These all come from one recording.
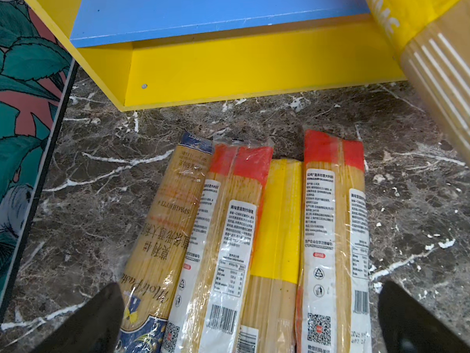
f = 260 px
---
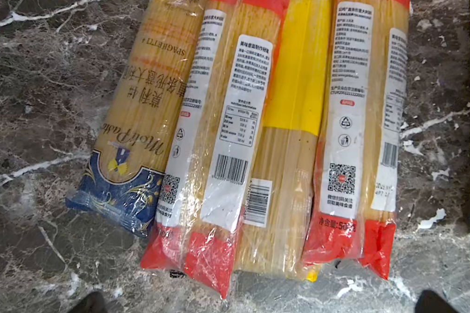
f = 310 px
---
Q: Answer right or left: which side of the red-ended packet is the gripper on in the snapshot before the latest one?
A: Left
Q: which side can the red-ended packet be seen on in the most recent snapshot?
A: Right
